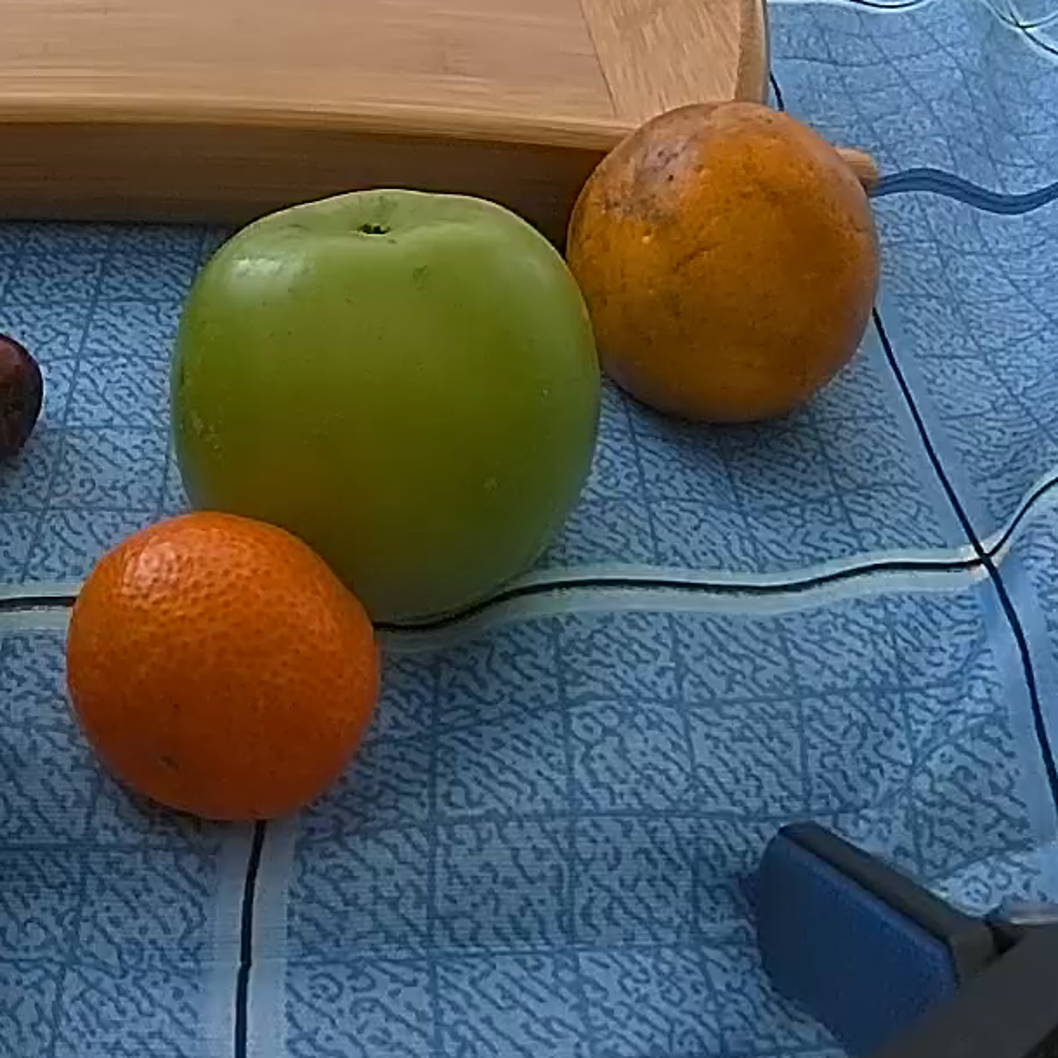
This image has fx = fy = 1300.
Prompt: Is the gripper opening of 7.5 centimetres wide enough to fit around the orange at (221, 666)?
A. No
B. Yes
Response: B. Yes

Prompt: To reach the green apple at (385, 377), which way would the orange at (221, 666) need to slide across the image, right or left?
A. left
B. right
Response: B. right

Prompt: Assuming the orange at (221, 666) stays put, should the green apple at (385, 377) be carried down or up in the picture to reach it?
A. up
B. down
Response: B. down

